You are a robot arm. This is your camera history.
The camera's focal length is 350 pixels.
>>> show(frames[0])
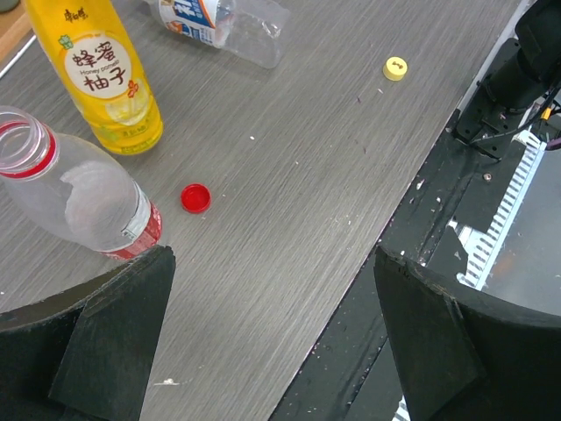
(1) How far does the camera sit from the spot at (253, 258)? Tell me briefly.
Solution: The spot at (253, 258) is at a depth of 0.37 m.
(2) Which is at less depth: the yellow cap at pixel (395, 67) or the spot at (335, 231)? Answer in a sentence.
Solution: For the yellow cap at pixel (395, 67) versus the spot at (335, 231), closer to the camera is the spot at (335, 231).
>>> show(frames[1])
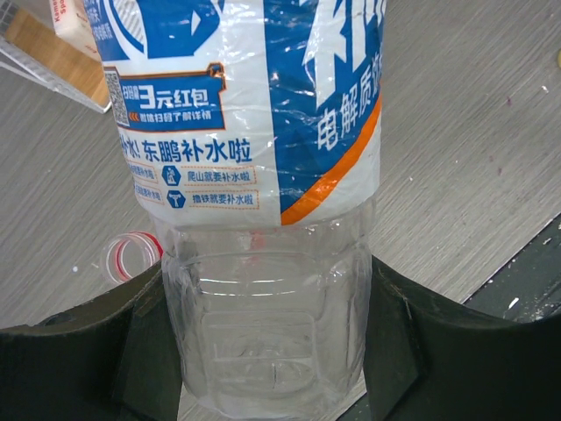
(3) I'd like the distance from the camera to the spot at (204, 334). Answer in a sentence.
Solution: The z-distance from the camera to the spot at (204, 334) is 0.10 m.
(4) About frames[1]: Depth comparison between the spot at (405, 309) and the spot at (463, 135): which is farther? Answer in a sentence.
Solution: Between the spot at (405, 309) and the spot at (463, 135), the greater distance from the camera belongs to the spot at (463, 135).
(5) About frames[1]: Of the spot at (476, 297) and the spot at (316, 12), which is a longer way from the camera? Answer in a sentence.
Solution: Checking the spot at (476, 297) against the spot at (316, 12), the farther from the camera turns out to be the spot at (476, 297).
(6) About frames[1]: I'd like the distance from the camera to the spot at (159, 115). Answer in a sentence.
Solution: From the look of it, the spot at (159, 115) is 0.07 m from the camera.
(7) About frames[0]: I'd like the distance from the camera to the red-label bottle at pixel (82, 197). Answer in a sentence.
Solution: From where the picture was taken, the red-label bottle at pixel (82, 197) is about 0.19 m away.
